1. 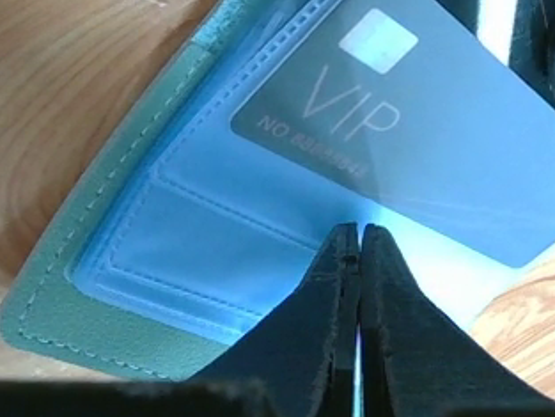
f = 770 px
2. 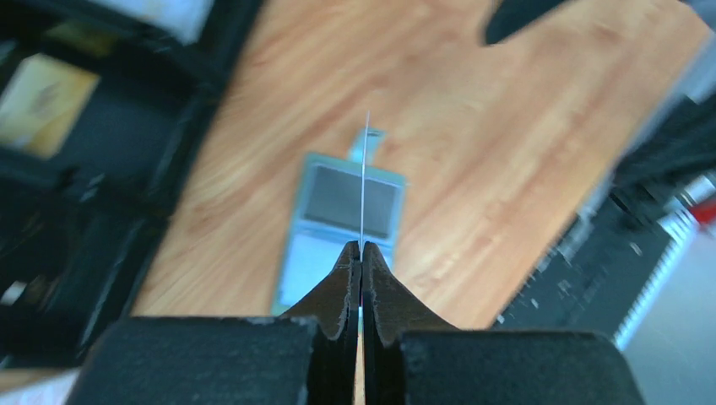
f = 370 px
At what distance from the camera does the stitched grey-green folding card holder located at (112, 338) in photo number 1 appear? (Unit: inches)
5.7
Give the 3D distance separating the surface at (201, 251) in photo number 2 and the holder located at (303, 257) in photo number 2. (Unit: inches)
3.6
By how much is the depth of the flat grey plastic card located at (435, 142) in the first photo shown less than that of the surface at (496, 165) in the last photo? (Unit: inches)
10.7
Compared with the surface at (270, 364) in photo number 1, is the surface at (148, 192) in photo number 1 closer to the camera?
no
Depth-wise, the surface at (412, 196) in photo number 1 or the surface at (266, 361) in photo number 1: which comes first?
surface at (266, 361) in photo number 1
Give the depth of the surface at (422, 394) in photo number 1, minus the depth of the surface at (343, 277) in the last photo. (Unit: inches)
-1.2
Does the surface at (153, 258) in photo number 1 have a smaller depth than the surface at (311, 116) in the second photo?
yes
